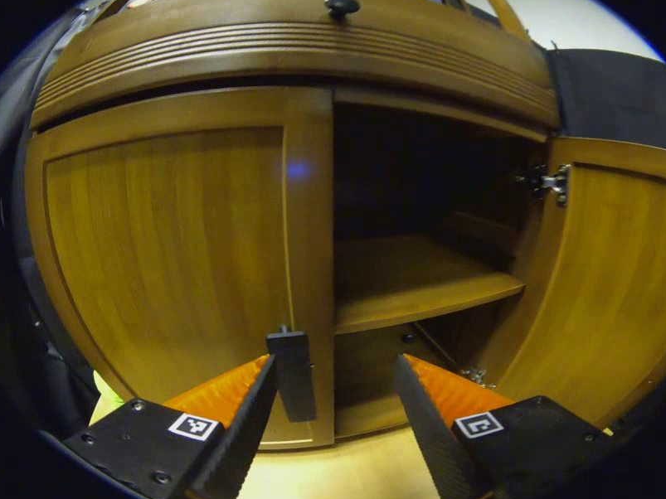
Give the depth of the point at (363, 63) relative to the camera.
A: 30.3 cm B: 14.5 cm
B
Tell me if the point at (297, 50) is farther away than the point at (496, 68).
A: Yes B: No
B
Looking at this photo, what's the depth of the point at (164, 302)?
A: 19.4 cm B: 41.6 cm C: 88.9 cm
A
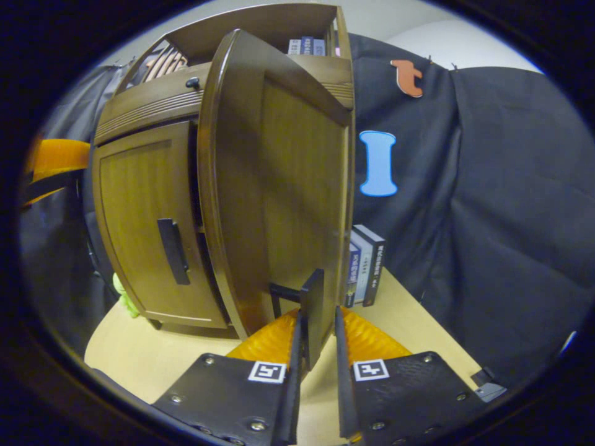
Give the depth of the point at (230, 267) relative to the camera.
A: 7.5 cm B: 22.9 cm C: 10.9 cm D: 15.8 cm
C
Tell me if the point at (208, 156) is farther away than the point at (274, 223).
A: Yes B: No
B
Looking at this photo, what's the depth of the point at (215, 179)?
A: 13.7 cm B: 9.5 cm
B
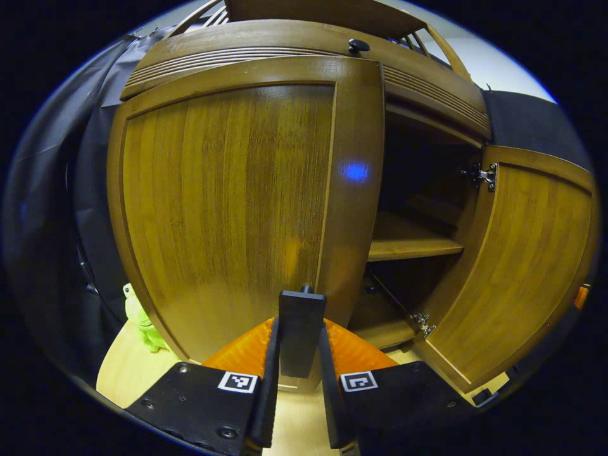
Give the depth of the point at (299, 351) relative to the camera.
A: 12.4 cm B: 6.0 cm
A
Tell me if the point at (290, 325) is farther away than the point at (268, 263).
A: Yes B: No
B
Looking at this photo, what's the depth of the point at (310, 279)?
A: 13.3 cm B: 20.2 cm C: 8.8 cm D: 5.8 cm
A
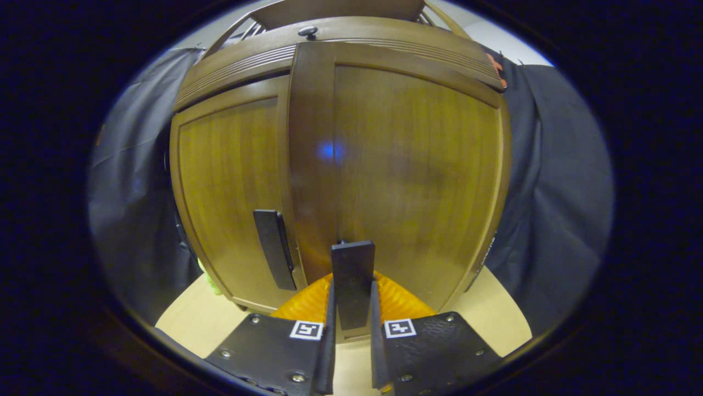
Give the depth of the point at (293, 170) relative to the camera.
A: 11.9 cm B: 21.6 cm
A
Looking at this photo, what's the depth of the point at (222, 123)?
A: 7.1 cm B: 18.9 cm C: 11.6 cm D: 30.7 cm
C
